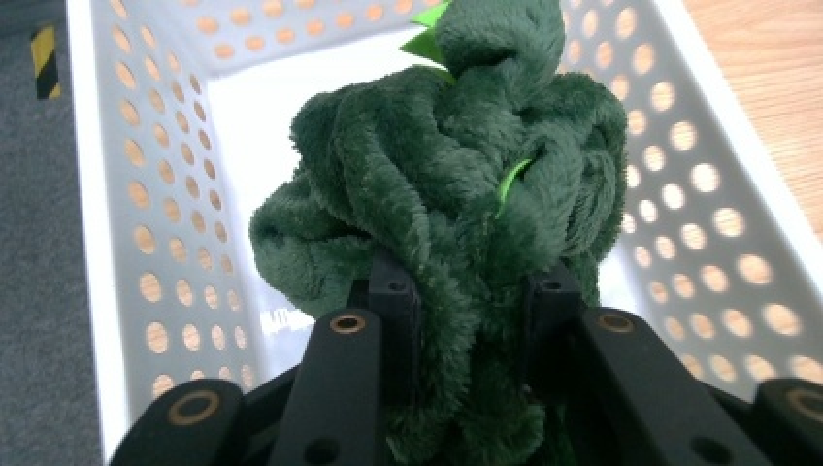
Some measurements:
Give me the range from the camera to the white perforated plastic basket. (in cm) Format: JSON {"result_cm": 16.7}
